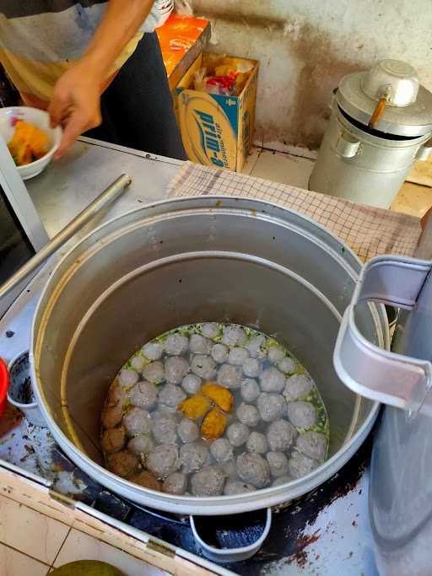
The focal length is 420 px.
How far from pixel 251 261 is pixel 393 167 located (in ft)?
2.76

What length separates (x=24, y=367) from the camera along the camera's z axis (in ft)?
2.20

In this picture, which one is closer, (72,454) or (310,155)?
(72,454)

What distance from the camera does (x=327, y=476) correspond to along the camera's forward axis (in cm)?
49

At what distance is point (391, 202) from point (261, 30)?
88 cm

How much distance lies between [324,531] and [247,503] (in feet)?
0.49

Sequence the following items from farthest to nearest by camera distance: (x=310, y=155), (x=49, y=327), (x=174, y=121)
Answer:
1. (x=310, y=155)
2. (x=174, y=121)
3. (x=49, y=327)

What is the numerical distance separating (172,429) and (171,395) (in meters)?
0.07

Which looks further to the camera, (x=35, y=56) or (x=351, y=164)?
(x=351, y=164)

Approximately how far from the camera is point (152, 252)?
2.81 feet

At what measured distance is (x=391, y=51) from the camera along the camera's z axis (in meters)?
1.55

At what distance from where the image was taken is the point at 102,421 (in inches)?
35.4

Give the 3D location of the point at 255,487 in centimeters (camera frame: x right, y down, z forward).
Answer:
(7, 36, 76)

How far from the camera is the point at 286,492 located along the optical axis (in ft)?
1.63

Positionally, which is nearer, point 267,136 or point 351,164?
point 351,164

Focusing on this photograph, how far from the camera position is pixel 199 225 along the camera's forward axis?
822mm

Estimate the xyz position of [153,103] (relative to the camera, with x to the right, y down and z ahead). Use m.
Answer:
(-0.17, -0.51, 1.15)

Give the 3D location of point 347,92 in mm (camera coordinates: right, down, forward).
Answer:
(430, -641, 1369)

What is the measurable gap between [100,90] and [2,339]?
554 millimetres

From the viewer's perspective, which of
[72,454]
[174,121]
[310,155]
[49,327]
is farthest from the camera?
[310,155]

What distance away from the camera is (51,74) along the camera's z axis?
1009 millimetres

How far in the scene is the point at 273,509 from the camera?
1.89 feet
